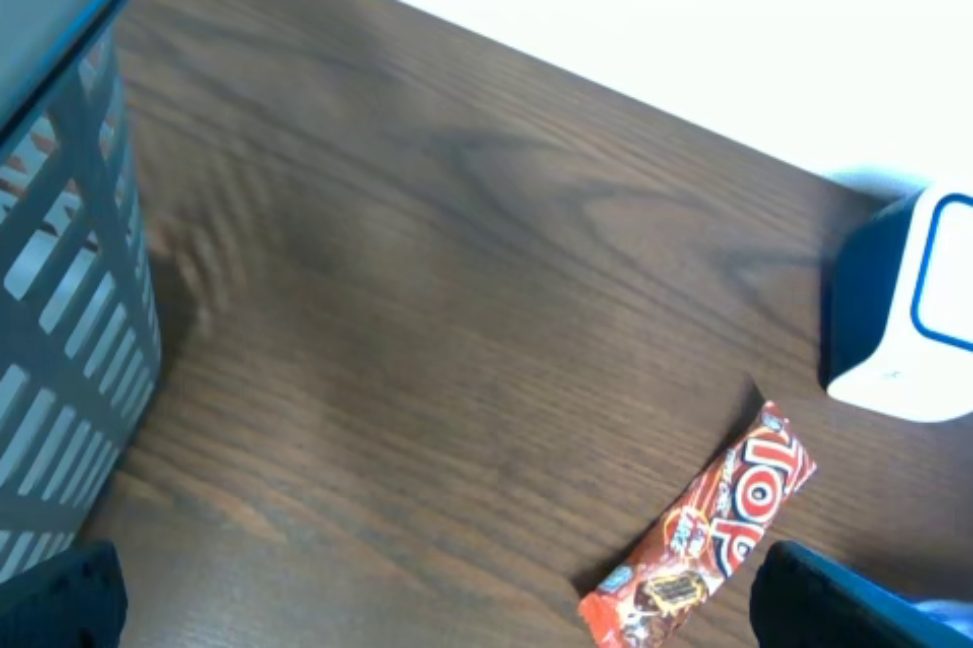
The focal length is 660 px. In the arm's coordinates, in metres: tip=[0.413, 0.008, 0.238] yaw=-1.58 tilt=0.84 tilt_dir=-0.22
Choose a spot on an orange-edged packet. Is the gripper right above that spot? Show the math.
Orange-edged packet: at (701, 539)
Going straight down, the gripper lands at: (317, 587)
Error right in the picture: about 0.198 m
Error up in the picture: about 0.025 m
Picture right, in the arm's axes = (cos(yaw), sin(yaw)) = (cos(-1.58), sin(-1.58)) = (-0.009, -1.000)
Picture up, in the arm's axes = (-sin(yaw), cos(yaw)) = (1.000, -0.009)
Move = error right * picture right + error up * picture up = 0.198 * (-0.009, -1.000) + 0.025 * (1.000, -0.009) = (0.023, -0.198) m
New position = tip + move = (0.413, 0.008) + (0.023, -0.198) = (0.436, -0.190) m
Distance to move = sqrt(0.023^2 + (-0.198)^2) = 0.199 m
Lined up (within 0.02 m)? 0.199 >= 0.02, so no
